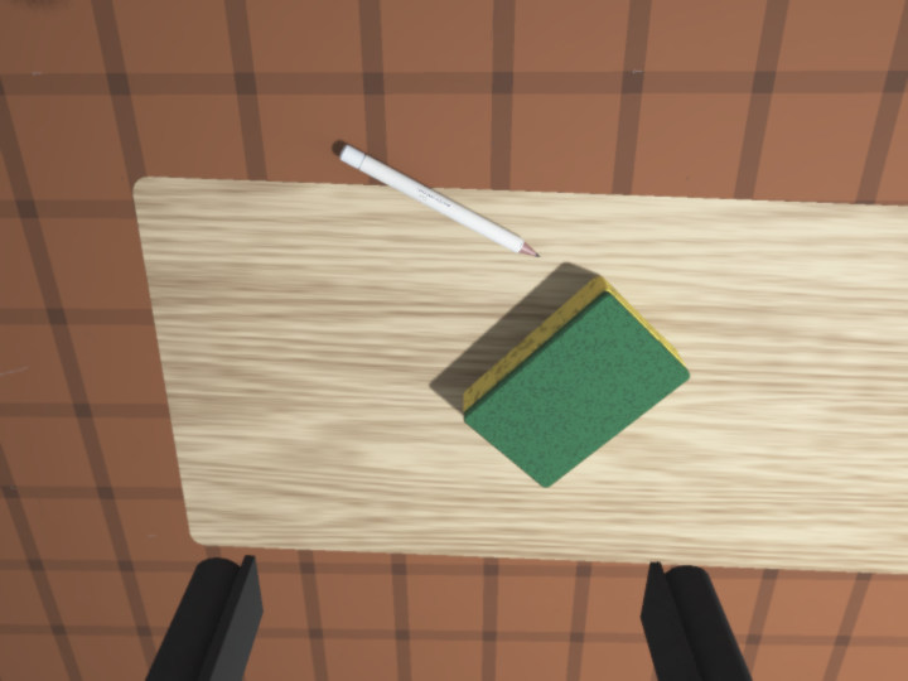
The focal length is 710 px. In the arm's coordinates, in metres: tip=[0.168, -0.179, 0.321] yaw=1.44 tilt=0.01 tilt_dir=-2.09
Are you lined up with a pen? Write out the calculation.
Pen: pixel (435, 201)
Spot straight below the gripper: (464, 201)
Error right in the picture ≈ -0.012 m
Error up in the picture ≈ 0.001 m
Picture right, in the arm's axes = (cos(yaw), sin(yaw)) = (cos(1.44), sin(1.44)) = (0.130, 0.991)
Picture up, in the arm's axes = (-sin(yaw), cos(yaw)) = (-0.991, 0.130)
Move = error right × picture right + error up × picture up = -0.012 × (0.130, 0.991) + 0.001 × (-0.991, 0.130) = (-0.003, -0.012) m
Target = tip + move = (0.168, -0.179) + (-0.003, -0.012) = (0.165, -0.191) m
Length of the move = √((-0.003)² + (-0.012)²) = 0.012 m
Lined up (within 0.02 m)? 0.012 < 0.02, so yes
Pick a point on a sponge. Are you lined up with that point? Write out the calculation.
Sponge: pixel (573, 384)
Spot straight below the gripper: (464, 201)
Error right in the picture ≈ 0.052 m
Error up in the picture ≈ -0.078 m
Picture right, in the arm's axes = (cos(yaw), sin(yaw)) = (cos(1.44), sin(1.44)) = (0.130, 0.991)
Picture up, in the arm's axes = (-sin(yaw), cos(yaw)) = (-0.991, 0.130)
Move = error right × picture right + error up × picture up = 0.052 × (0.130, 0.991) + (-0.078) × (-0.991, 0.130) = (0.084, 0.041) m
Target = tip + move = (0.168, -0.179) + (0.084, 0.041) = (0.252, -0.138) m
Length of the move = √(0.084² + 0.041²) = 0.093 m
Lined up (within 0.02 m)? 0.093 ≥ 0.02, so no
